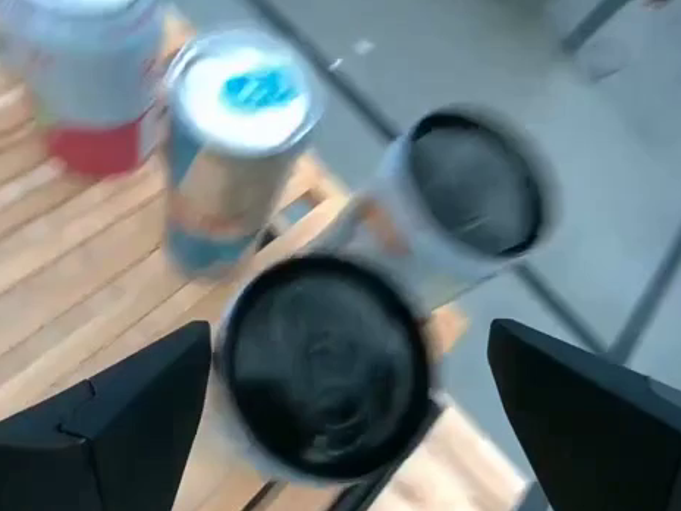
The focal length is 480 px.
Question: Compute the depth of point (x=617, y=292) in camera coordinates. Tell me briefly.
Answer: Point (x=617, y=292) has a depth from the camera of 186.2 cm.

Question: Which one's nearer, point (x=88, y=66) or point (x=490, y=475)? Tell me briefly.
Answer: Of point (x=88, y=66) and point (x=490, y=475), the one in front from the camera's view is point (x=88, y=66).

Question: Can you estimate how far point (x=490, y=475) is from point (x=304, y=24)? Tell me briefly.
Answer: In the real scene, point (x=304, y=24) and point (x=490, y=475) are separated by 175.0 cm, point to point.

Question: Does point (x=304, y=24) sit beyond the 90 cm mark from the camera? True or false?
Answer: true

